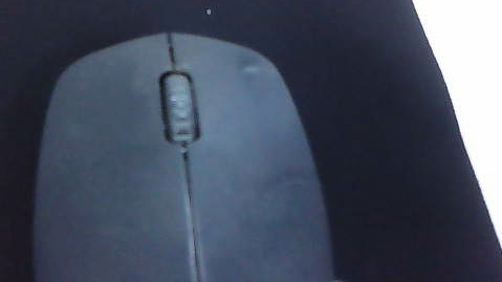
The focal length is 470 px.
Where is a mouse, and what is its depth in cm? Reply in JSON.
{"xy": [179, 204], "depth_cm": 9.1}
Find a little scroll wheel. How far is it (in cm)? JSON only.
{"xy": [179, 106], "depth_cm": 10.3}
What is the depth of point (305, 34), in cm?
16.6
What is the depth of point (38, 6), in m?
0.132
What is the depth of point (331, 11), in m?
0.176
